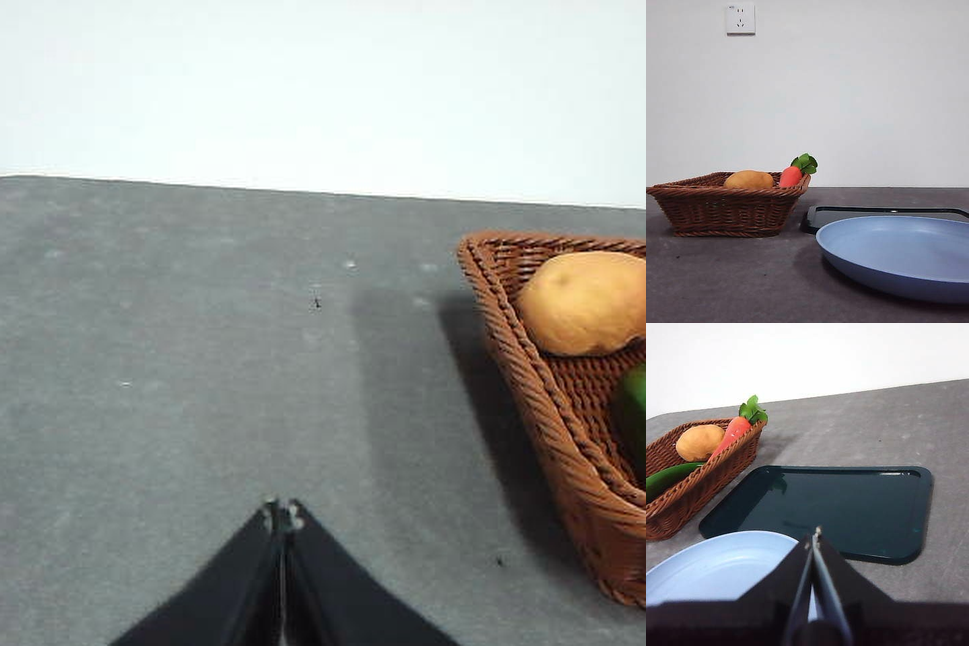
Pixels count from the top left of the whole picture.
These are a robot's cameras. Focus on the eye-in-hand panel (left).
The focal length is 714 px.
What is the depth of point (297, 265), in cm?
57.7
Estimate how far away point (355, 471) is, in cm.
35.2
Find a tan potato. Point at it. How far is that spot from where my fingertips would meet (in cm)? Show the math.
Where the fingertips would meet: pixel (282, 523), depth ≈ 13.3 cm
Tan potato: pixel (593, 300), depth ≈ 40.6 cm
Ahead = object depth − fingertip depth = 40.6 − 13.3 = 27.3 cm
Right of the fingertips ≈ 17.5 cm
Down from the fingertips ≈ -7.2 cm
Distance = √(ahead² + right² + down²) = √(27.3² + 17.5² + (-7.2)²) = 33.2 cm
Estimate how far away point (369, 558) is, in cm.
30.3
